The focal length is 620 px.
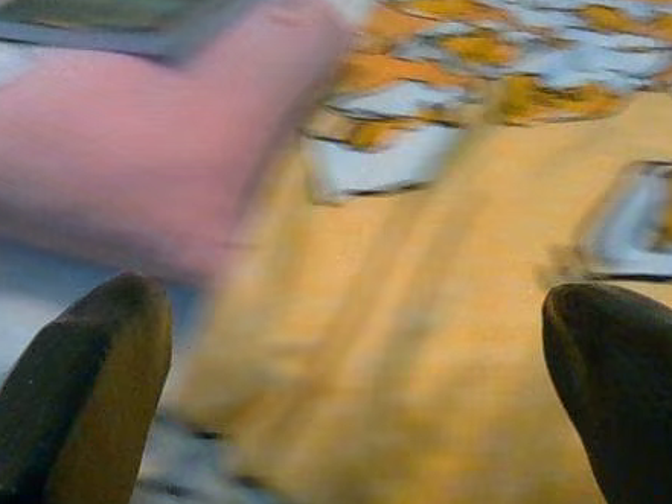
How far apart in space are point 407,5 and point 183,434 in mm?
755

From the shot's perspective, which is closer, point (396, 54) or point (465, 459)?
point (465, 459)

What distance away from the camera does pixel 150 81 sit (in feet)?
1.14

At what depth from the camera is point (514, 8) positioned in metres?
0.88

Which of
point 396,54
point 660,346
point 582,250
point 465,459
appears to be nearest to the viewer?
point 660,346

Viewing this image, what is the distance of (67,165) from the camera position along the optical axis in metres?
0.31

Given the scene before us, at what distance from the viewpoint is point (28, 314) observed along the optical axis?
36.6 centimetres

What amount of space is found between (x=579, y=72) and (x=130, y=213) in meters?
0.51

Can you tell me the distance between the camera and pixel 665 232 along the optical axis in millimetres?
376

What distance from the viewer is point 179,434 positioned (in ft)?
1.07

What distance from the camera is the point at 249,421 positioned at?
0.31m

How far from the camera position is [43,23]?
0.37 meters

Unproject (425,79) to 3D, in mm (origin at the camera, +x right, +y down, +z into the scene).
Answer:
(88, -170, 606)

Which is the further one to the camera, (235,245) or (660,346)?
(235,245)

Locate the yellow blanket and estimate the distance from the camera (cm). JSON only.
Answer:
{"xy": [465, 344], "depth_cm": 31.9}

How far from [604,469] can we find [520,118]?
18.89 inches

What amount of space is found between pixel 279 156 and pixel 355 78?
22.5 centimetres

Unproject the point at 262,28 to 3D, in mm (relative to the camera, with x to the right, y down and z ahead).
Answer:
(-52, -159, 432)
